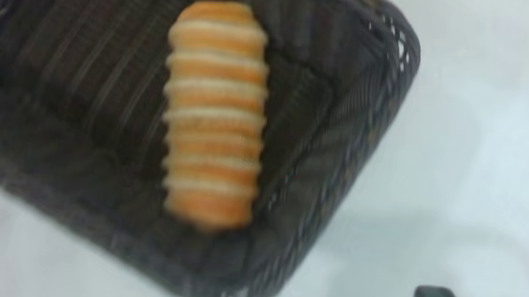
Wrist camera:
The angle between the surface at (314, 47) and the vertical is 7 degrees.
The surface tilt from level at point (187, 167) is 16 degrees.
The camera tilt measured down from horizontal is 81 degrees.
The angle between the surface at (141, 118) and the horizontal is 6 degrees.
